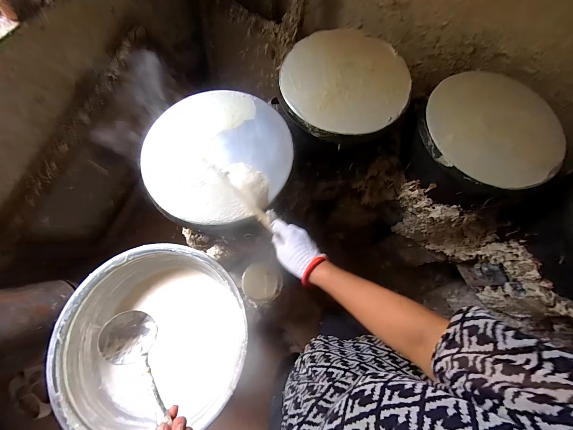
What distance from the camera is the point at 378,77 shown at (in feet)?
2.319

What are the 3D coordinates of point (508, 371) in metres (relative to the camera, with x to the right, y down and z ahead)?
(0.183, 0.129, 0.200)

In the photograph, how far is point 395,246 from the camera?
4.369 ft

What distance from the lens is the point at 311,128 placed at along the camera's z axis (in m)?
0.663

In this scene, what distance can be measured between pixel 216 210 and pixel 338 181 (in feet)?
1.722

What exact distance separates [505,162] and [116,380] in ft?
4.358

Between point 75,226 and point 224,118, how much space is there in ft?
3.688

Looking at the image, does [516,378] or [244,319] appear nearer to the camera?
[516,378]

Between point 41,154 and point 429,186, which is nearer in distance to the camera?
point 429,186

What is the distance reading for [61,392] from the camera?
0.646 m

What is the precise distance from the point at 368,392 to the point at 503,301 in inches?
37.47

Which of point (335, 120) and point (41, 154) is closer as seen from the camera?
point (335, 120)

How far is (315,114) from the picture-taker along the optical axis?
66.4 centimetres

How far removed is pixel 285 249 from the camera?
0.479m

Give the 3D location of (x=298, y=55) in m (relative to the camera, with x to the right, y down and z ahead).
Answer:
(0.037, -0.469, 0.715)

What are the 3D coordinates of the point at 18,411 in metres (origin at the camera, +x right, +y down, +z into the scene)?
(-1.254, 0.915, 1.134)

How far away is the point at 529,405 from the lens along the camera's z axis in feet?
0.526

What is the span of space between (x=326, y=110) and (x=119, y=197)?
124.8 cm

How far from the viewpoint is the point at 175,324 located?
819 millimetres

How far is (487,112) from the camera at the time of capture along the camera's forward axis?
70.5cm

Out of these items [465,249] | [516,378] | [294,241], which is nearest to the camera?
[516,378]

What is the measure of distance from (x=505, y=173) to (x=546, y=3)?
1.627 ft

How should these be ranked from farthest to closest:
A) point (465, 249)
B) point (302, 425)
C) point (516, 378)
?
point (465, 249) > point (302, 425) > point (516, 378)
